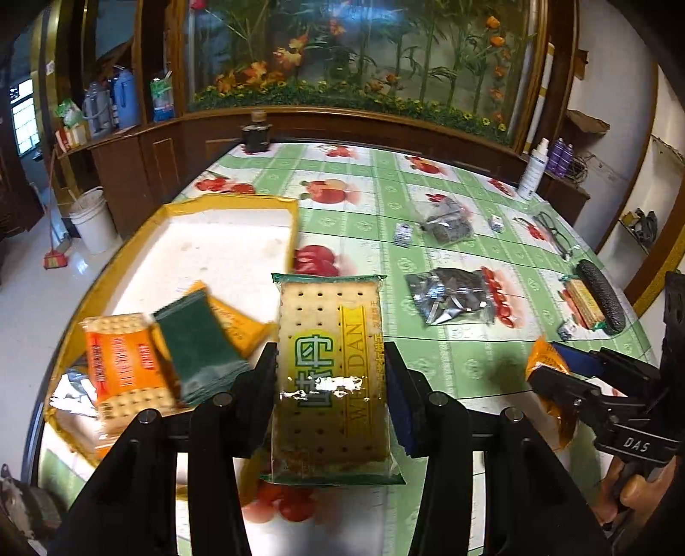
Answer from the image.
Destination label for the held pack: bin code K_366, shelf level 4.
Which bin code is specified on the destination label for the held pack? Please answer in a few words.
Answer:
Bin code K_366.
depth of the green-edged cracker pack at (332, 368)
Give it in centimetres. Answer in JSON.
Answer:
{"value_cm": 10.4}
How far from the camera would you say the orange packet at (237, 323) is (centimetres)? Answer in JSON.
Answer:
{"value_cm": 19.1}
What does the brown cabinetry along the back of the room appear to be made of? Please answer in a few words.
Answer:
It appears to be wood.
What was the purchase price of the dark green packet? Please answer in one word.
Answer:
Unknown
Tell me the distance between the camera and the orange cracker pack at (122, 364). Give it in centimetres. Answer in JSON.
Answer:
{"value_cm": 13.3}
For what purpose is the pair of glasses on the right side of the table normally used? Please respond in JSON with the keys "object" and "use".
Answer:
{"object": "glasses", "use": "correcting or protecting eyesight"}
